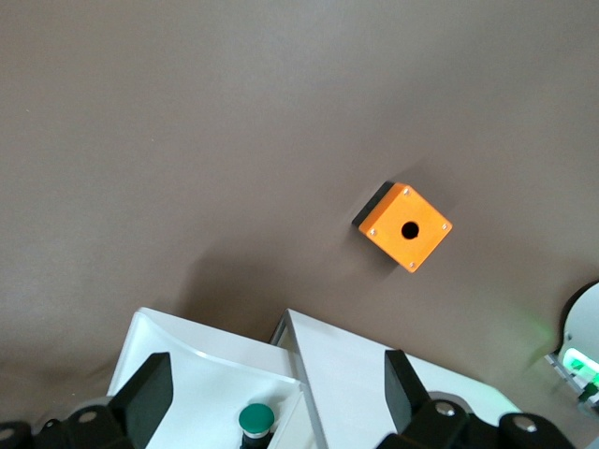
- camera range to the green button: 34.1 cm.
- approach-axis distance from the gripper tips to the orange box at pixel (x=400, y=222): 24.5 cm.
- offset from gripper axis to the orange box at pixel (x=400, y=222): 12.3 cm to the right, then 3.6 cm up.
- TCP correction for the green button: 3.0 cm to the left, then 14.3 cm down.
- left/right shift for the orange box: 12.3 cm to the right.
